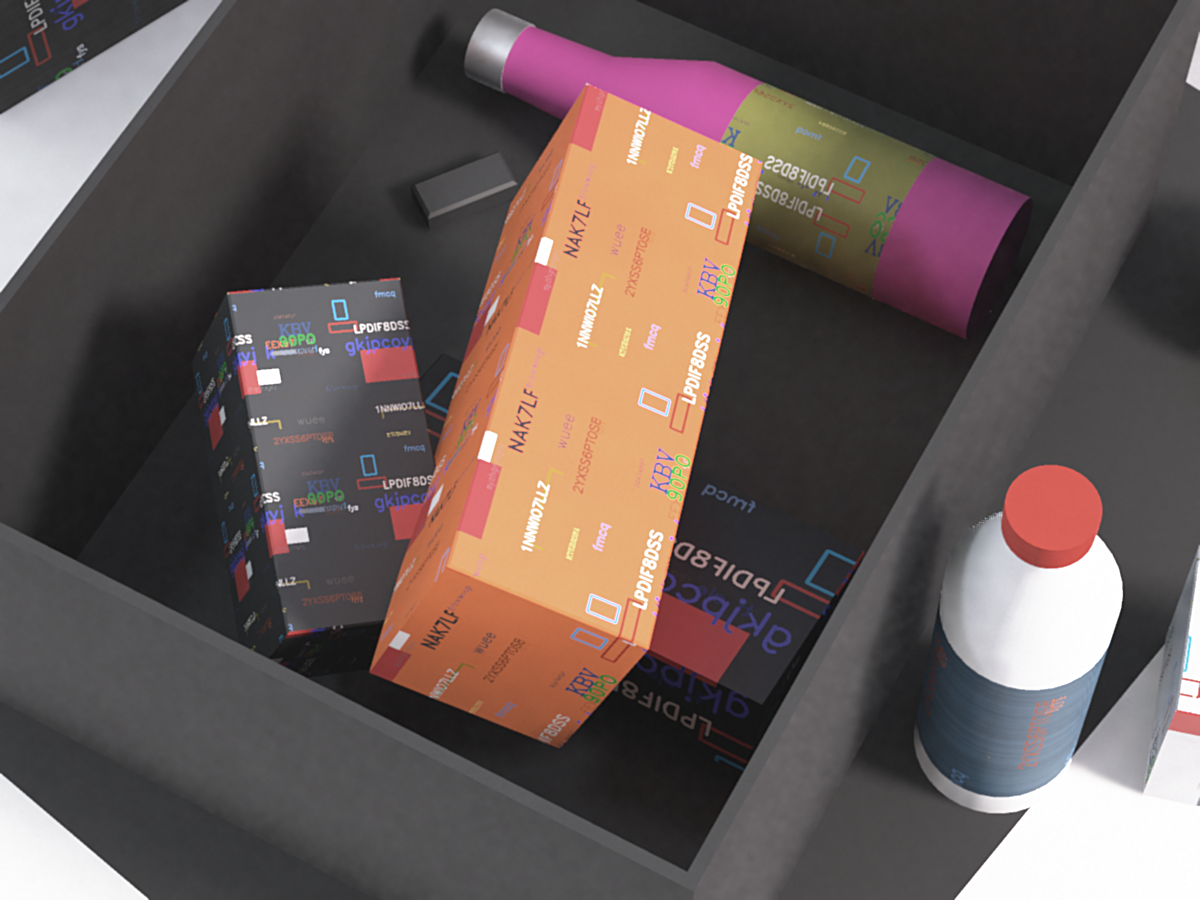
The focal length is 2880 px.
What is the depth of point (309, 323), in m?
0.973
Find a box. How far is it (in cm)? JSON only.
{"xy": [314, 464], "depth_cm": 95.8}
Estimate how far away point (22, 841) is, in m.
1.041
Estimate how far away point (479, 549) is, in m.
0.880
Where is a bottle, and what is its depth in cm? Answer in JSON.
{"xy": [1018, 645], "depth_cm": 92.6}
